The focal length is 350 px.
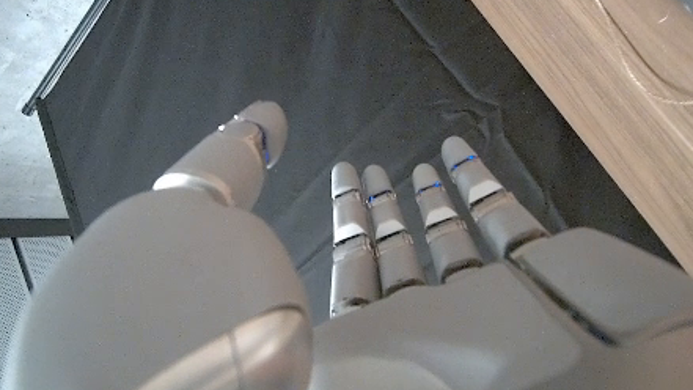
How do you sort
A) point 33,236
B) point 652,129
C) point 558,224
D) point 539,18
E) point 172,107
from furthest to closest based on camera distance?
point 33,236
point 172,107
point 558,224
point 539,18
point 652,129

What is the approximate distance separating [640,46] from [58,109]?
111.2 centimetres

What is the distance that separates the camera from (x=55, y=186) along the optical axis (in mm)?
1347

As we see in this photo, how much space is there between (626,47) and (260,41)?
0.54 meters

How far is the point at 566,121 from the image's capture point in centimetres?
43.7

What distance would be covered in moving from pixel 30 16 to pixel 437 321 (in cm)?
121.0

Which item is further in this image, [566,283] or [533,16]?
[533,16]

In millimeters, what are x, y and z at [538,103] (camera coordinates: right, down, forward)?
(248, -108, 446)

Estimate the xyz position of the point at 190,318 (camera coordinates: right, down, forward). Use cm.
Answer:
(-1.9, 1.4, 4.4)

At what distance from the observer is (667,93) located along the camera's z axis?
253 mm

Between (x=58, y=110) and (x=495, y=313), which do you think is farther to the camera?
(x=58, y=110)

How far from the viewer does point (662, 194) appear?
1.105 ft

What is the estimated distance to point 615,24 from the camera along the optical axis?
26.0 cm

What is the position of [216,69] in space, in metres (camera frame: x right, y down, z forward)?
(-0.244, -0.215, 0.673)

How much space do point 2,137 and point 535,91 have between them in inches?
56.08

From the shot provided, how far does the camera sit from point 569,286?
0.204ft

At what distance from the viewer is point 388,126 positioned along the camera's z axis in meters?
0.51

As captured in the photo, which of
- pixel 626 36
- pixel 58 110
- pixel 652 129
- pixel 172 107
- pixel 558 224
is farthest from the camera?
pixel 58 110

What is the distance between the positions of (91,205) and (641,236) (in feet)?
3.22

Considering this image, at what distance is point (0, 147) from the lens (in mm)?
1111

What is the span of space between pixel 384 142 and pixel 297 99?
0.17 meters

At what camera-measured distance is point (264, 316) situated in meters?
0.04

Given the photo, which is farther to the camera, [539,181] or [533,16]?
[539,181]
